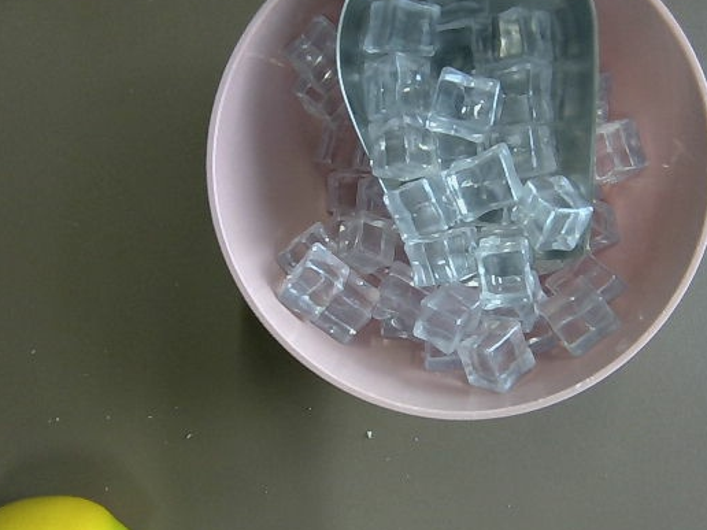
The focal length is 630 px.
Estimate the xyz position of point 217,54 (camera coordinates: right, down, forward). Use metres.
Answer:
(-0.075, -0.116, 0.355)

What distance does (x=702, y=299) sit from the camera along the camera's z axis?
33.9 centimetres

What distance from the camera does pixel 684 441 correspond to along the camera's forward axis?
0.34 meters

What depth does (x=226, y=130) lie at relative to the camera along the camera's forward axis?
0.851 ft

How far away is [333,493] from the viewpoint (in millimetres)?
344

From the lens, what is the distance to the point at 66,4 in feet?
1.18

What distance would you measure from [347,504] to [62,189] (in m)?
0.23

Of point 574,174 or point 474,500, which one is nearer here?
point 574,174

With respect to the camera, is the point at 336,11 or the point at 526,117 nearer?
the point at 526,117

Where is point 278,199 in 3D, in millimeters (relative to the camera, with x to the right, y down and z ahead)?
(-36, -31, 306)

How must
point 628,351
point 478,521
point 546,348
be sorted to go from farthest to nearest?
point 478,521, point 546,348, point 628,351

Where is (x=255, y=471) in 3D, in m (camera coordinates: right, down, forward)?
(-0.054, 0.114, 0.347)

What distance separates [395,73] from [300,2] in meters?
0.05

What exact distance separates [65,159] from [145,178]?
46 millimetres

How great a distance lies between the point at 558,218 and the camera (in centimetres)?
25.2

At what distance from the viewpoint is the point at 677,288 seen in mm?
246

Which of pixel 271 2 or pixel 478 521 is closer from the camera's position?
pixel 271 2

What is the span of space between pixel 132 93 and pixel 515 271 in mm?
234

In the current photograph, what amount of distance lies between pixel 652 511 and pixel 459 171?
224 millimetres

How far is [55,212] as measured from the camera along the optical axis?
356 mm

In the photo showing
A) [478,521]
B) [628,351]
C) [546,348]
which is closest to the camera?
[628,351]

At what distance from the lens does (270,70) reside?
10.87 inches

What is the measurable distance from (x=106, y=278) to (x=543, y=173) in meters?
0.24
